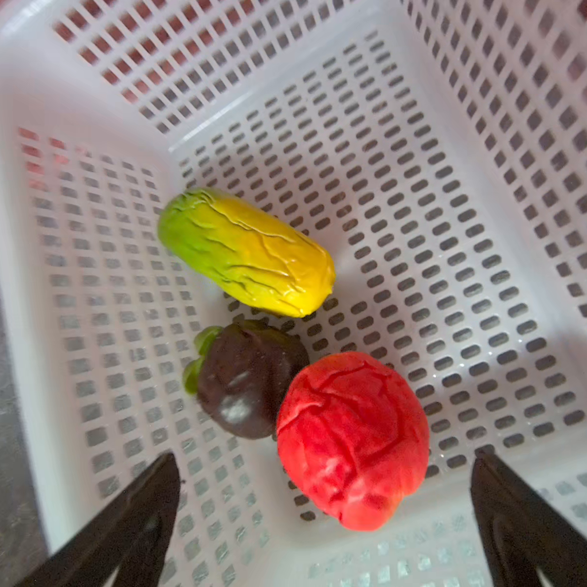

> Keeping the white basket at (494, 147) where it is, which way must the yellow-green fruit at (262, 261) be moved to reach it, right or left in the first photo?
right
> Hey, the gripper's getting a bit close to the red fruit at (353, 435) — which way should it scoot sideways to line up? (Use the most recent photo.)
right
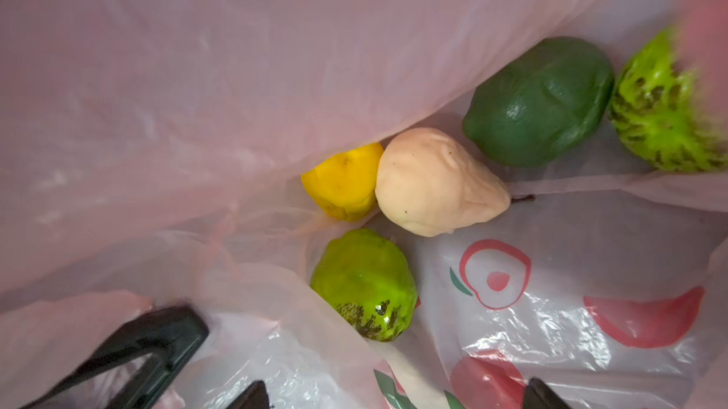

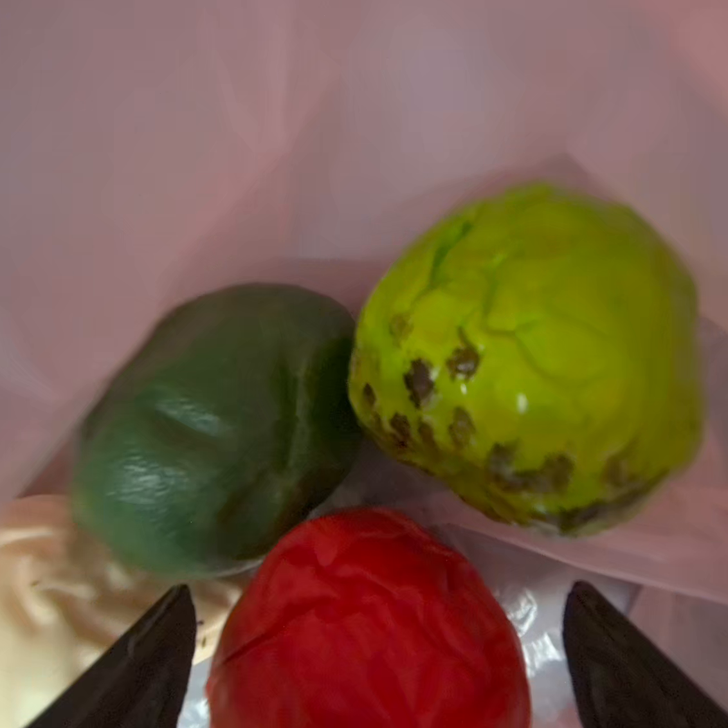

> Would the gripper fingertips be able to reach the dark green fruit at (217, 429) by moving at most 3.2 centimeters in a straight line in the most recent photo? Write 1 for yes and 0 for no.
0
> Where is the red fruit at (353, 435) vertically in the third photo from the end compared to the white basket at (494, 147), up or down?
down
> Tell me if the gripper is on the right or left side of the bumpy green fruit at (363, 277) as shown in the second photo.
right
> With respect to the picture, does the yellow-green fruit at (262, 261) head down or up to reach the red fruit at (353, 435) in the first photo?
down
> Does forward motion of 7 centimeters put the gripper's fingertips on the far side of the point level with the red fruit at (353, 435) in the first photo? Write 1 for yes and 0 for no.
1
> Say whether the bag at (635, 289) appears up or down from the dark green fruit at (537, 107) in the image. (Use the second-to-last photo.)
down
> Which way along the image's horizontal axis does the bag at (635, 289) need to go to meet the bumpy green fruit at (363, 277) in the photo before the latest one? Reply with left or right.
left
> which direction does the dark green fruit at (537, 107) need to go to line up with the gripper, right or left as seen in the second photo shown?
left
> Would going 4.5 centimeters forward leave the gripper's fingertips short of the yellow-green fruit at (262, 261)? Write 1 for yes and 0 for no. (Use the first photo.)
1
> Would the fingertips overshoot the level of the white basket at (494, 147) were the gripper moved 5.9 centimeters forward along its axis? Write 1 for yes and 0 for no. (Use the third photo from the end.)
0
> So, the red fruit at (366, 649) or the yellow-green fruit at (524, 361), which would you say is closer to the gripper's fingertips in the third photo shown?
the red fruit
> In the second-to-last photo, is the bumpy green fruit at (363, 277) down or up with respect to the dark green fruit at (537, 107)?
down
